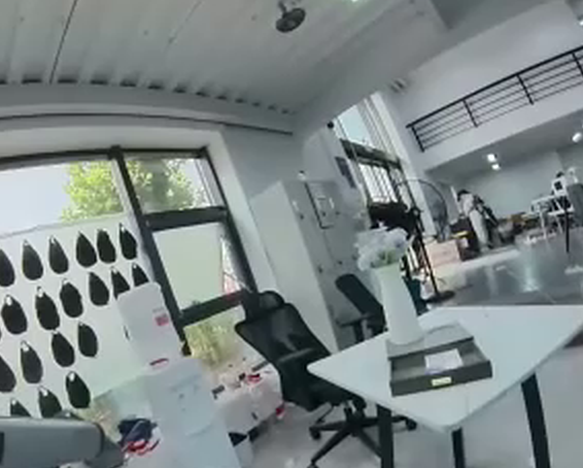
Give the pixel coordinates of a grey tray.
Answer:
[437, 368]

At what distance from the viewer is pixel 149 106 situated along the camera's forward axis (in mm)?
2339

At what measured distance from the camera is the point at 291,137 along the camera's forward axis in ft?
12.798

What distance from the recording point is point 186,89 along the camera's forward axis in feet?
8.726

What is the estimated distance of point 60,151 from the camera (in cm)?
205.8

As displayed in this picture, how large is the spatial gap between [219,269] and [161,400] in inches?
58.02

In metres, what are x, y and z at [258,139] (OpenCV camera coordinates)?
(-0.327, -1.010, 3.385)

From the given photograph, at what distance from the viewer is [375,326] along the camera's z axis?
1.989 m

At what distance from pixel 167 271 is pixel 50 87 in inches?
63.81

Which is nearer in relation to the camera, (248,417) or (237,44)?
(248,417)

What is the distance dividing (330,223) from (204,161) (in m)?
1.349

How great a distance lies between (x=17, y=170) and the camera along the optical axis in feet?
5.870

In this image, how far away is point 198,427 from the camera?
4.759 ft

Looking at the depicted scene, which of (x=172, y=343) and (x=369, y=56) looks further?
(x=369, y=56)

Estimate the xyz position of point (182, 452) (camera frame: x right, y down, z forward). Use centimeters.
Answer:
(-58.8, 120.6, 137.7)

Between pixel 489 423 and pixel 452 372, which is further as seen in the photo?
pixel 489 423

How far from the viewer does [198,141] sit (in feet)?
9.774

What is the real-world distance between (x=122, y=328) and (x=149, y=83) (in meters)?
1.951
